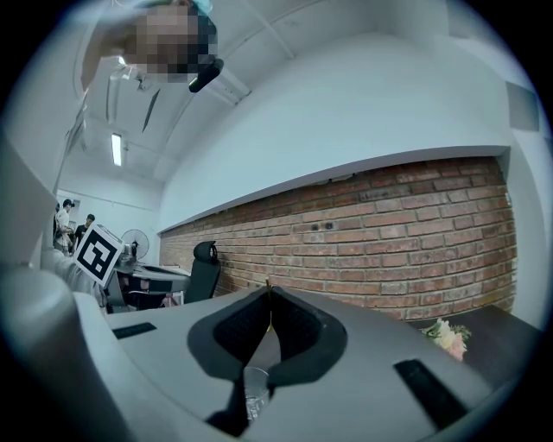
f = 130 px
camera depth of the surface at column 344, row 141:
47.3 cm
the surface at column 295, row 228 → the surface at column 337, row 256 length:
26.5 cm
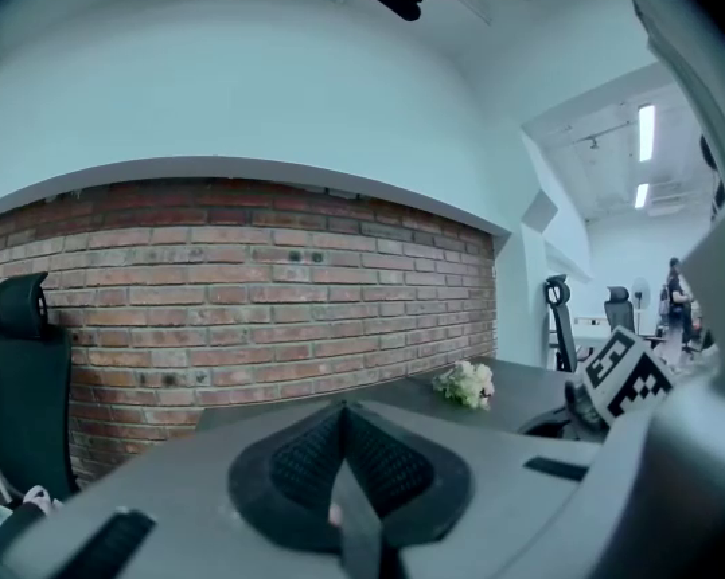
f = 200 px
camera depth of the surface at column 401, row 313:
75.4 cm
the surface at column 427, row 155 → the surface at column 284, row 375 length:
93.4 cm
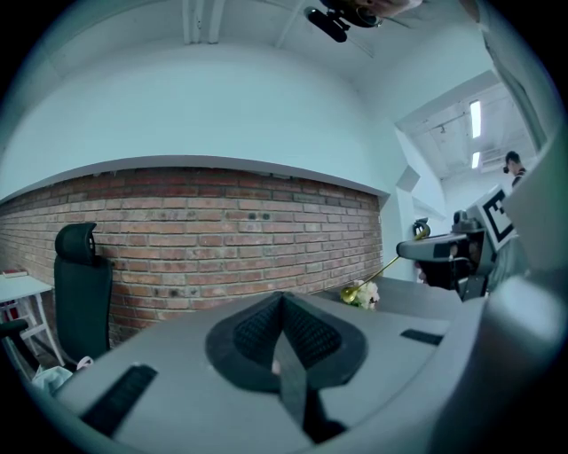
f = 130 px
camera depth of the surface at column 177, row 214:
51.3 cm
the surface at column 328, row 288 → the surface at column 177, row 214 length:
91.3 cm
